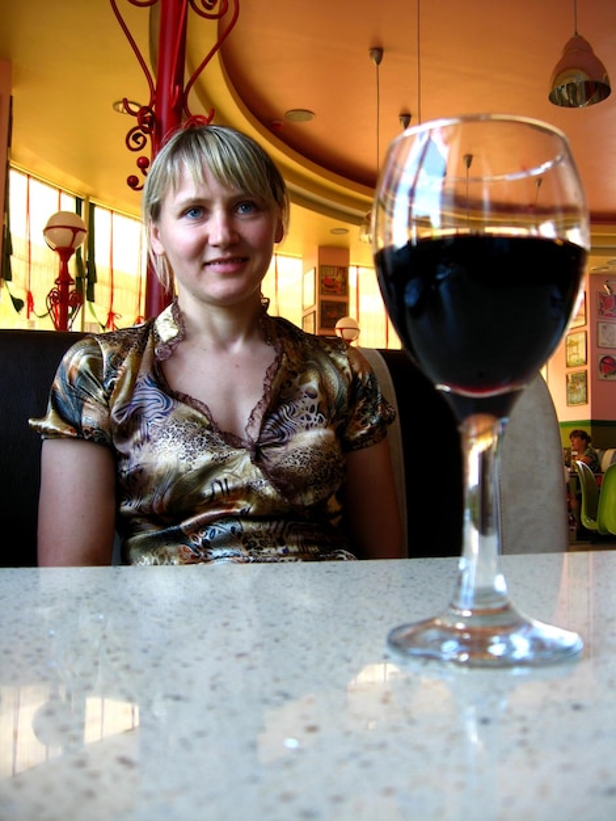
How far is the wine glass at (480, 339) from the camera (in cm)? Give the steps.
Endpoints: (480, 113), (480, 666)
Actual size ≈ 24.2 cm
Apparent size = 666 - 113 = 553 px
Focal length ≈ 890 px
Distance from the camera = focal length · actual size / apparent size = 890 · 24.2 / 553 = 38.9 cm
